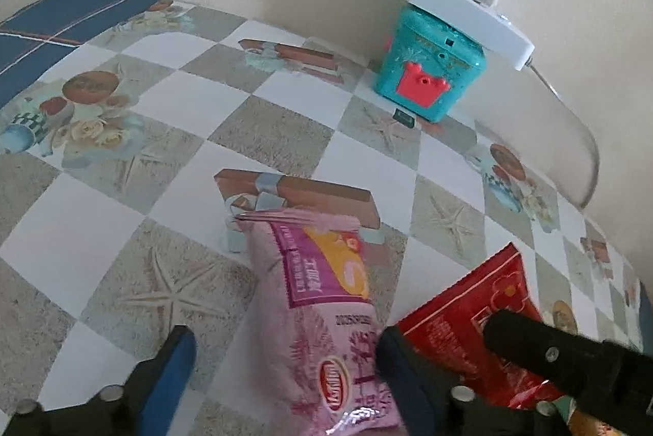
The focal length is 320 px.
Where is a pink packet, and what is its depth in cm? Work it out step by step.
Location: (321, 307)
Edge pixels: (262, 340), (374, 322)
Apparent size = √((374 − 262)² + (340 − 322)²) = 113 px
Actual size ≈ 4.5 cm
Distance = focal length × actual size / apparent size = 320 × 4.5 / 113 = 12.7 cm
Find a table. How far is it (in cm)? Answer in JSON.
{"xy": [90, 215], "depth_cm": 14.1}
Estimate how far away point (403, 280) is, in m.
0.164
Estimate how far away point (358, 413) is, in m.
0.103
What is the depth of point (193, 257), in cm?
14.4
